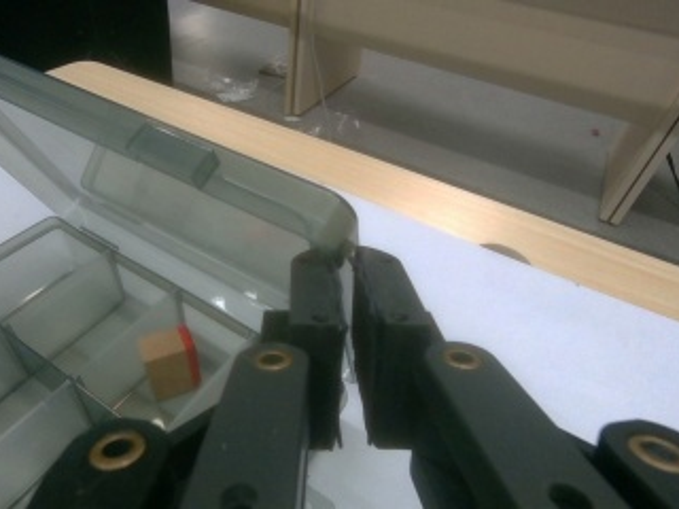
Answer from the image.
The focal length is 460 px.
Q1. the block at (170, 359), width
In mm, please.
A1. about 23 millimetres

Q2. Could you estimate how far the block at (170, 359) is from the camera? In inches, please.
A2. about 8 inches

